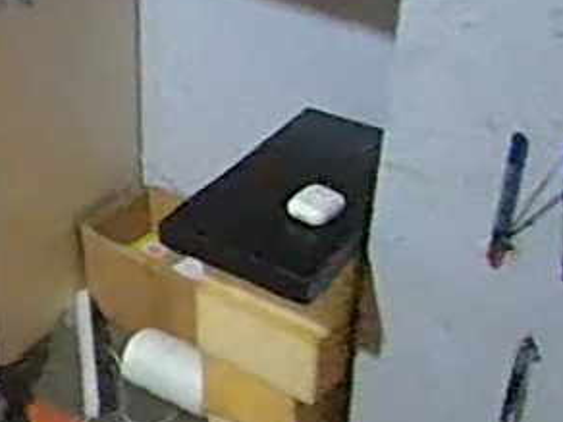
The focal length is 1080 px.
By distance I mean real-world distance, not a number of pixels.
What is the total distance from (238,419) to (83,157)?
0.404 meters

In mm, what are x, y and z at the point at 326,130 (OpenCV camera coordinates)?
(43, -78, 1054)

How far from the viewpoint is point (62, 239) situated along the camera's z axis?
4.670 feet

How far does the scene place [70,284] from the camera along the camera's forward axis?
4.746ft

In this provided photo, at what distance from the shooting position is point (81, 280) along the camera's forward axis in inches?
57.52

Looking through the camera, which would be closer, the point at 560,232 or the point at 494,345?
the point at 560,232

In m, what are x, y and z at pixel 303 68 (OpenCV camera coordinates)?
(0.026, -0.170, 1.304)

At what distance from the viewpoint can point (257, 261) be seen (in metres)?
1.053

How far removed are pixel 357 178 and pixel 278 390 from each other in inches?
10.32

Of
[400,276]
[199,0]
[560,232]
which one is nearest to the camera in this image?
[560,232]

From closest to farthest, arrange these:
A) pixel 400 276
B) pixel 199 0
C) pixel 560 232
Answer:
1. pixel 560 232
2. pixel 400 276
3. pixel 199 0

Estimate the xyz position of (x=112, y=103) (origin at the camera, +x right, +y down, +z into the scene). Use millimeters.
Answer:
(-220, -141, 1405)

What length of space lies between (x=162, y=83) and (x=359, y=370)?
0.505 meters

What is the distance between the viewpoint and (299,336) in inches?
43.25

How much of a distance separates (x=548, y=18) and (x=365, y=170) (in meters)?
0.214

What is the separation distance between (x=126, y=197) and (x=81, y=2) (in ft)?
0.951

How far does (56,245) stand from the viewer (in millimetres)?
1422

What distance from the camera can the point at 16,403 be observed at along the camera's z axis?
1.288m

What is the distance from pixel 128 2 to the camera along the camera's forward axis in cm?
135.8

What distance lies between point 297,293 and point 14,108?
43.5cm

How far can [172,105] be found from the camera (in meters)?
1.451

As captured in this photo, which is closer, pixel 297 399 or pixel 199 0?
pixel 297 399
